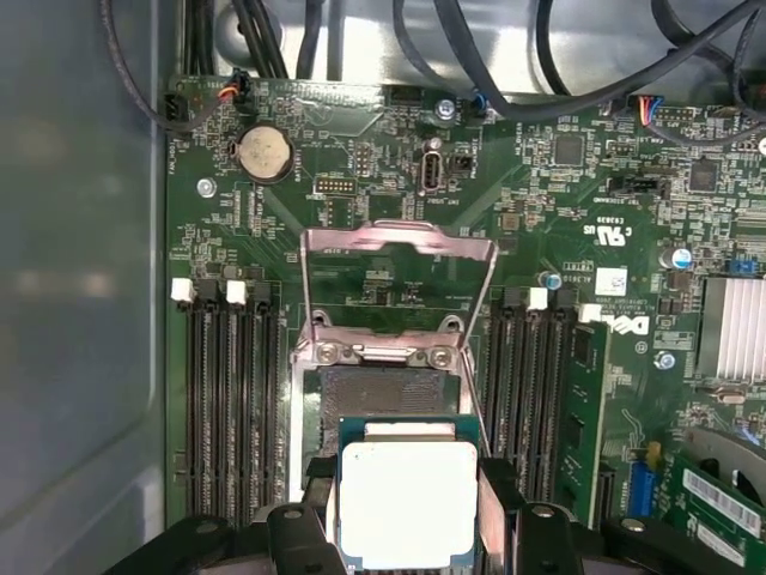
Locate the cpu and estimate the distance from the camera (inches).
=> (407, 504), 5.6 in
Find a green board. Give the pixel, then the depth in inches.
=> (563, 229), 7.8 in
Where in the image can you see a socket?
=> (377, 397)
